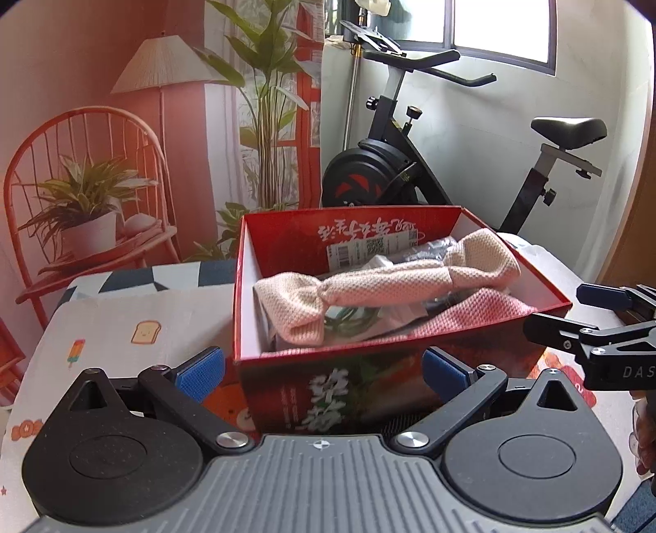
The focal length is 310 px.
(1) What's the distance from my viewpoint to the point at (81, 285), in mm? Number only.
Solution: 443
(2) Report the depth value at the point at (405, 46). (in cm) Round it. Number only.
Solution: 114
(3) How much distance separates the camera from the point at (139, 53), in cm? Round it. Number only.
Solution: 44
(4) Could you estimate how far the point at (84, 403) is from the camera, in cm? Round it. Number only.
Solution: 7
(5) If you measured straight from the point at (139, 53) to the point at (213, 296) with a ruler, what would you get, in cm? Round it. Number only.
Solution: 56
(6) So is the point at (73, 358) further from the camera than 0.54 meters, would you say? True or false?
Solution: false
